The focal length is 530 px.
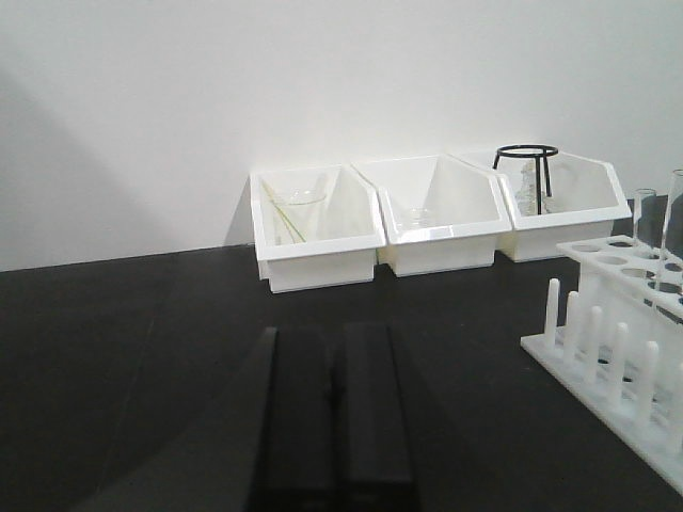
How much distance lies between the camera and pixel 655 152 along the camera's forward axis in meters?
0.913

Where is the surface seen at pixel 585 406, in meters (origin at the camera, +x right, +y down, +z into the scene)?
(0.197, 0.134, 0.407)

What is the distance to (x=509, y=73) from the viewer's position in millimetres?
830

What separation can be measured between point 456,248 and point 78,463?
46.5cm

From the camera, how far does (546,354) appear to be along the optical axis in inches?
18.43

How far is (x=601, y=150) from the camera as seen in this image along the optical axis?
89.7 cm

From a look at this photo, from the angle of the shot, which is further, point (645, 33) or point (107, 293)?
point (645, 33)

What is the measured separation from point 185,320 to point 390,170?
0.406 meters

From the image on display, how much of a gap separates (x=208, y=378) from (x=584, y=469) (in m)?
0.310

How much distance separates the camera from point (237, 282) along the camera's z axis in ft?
2.274

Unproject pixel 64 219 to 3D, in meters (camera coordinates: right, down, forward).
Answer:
(-0.395, -0.021, 0.791)

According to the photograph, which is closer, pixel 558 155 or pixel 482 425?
pixel 482 425

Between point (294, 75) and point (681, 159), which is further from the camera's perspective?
point (681, 159)

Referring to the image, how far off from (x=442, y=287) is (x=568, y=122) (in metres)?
0.430

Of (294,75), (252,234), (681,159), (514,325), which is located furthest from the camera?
(681,159)

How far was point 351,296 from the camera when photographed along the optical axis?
24.69 inches

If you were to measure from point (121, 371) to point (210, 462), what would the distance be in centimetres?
48.2

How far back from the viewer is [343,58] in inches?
30.83

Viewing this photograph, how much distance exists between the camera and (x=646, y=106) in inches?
34.81

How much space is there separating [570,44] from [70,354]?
0.820m

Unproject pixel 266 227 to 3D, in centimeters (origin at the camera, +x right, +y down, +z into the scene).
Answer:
(-7.5, -0.6, 63.1)

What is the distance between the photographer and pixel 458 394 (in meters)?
0.435

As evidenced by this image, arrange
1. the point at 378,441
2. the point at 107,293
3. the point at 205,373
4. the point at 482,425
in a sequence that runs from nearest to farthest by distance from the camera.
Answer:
1. the point at 378,441
2. the point at 482,425
3. the point at 205,373
4. the point at 107,293
